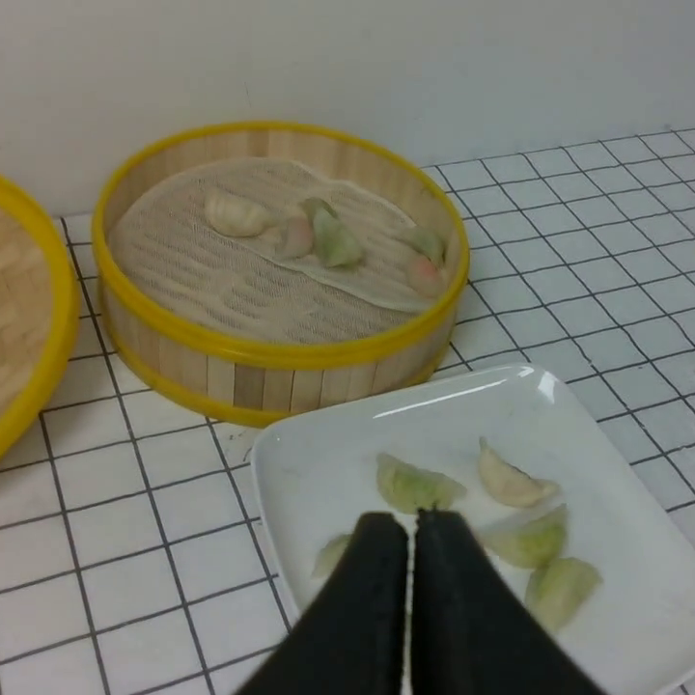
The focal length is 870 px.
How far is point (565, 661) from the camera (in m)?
0.08
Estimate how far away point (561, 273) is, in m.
0.73
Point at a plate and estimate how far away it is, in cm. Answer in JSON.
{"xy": [650, 630], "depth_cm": 49.7}
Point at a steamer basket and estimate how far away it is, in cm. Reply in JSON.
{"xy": [242, 379], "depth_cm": 53.2}
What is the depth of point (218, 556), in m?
0.49
